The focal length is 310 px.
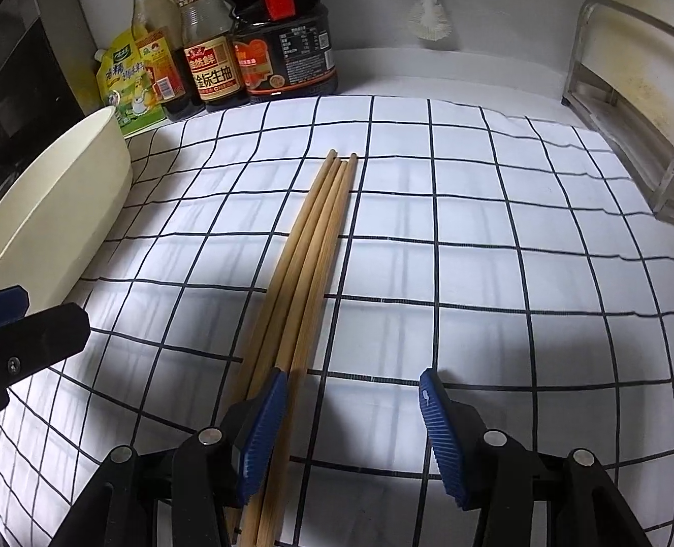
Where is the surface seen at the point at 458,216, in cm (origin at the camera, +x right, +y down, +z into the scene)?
(7.1, -3.5, 17.3)

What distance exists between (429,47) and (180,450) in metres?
0.416

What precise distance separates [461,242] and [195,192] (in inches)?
7.80

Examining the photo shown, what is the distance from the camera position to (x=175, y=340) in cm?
15.1

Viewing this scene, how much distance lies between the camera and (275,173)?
0.722ft

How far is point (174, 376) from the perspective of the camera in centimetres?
13.8

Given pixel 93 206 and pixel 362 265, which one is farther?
pixel 93 206

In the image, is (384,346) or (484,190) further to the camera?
(484,190)

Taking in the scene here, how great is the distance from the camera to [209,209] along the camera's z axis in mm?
208

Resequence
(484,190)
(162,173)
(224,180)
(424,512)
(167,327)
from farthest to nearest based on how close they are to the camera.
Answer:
(162,173)
(224,180)
(484,190)
(167,327)
(424,512)

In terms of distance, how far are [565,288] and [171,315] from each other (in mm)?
217

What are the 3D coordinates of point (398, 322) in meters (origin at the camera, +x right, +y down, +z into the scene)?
(0.028, 0.023, 0.140)

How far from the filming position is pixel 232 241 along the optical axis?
186 mm

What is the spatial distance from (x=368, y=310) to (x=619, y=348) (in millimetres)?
134

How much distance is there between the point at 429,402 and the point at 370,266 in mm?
80

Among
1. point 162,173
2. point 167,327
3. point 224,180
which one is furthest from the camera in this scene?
point 162,173

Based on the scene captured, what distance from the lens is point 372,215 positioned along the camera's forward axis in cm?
18.2

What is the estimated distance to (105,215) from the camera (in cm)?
20.1

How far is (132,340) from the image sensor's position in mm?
155

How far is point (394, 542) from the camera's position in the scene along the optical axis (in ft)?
0.278

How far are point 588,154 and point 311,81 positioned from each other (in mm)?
265

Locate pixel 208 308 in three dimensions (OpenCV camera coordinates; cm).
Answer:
(-7.0, 1.8, 15.9)

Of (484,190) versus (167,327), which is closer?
(167,327)
